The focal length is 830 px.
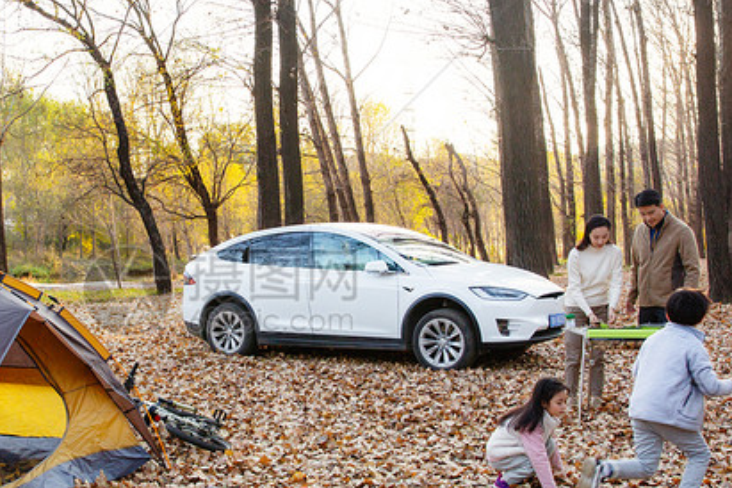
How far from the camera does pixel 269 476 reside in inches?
246

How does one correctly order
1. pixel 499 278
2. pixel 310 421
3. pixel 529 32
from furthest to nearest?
pixel 529 32 → pixel 499 278 → pixel 310 421

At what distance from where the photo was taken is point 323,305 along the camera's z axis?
9.92m

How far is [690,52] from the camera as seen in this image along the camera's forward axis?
32.8 metres

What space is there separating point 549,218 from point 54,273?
29149 mm

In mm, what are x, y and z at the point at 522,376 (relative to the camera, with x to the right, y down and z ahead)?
(1609, 1418, 9108)

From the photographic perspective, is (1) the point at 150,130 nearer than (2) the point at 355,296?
No

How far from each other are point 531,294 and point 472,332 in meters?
0.72

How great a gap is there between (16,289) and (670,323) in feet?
14.9

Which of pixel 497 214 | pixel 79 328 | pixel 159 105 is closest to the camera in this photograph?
pixel 79 328

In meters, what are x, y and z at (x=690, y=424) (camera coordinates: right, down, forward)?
(1.85, 1.07, 5.18)

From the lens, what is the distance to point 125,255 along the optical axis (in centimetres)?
3115

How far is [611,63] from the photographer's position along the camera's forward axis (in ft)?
84.5

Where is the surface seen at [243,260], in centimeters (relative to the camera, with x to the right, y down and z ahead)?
(-157, 22, 1037)

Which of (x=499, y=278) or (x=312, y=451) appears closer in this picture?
(x=312, y=451)

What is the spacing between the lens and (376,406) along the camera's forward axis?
26.5 ft

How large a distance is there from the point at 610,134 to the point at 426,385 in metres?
19.9

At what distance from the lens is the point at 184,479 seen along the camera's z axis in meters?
6.10

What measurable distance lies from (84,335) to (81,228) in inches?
1435

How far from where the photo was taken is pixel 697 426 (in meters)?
5.20

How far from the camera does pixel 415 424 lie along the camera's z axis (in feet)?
24.6

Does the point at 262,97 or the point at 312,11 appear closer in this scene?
the point at 262,97

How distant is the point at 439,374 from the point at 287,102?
663 centimetres
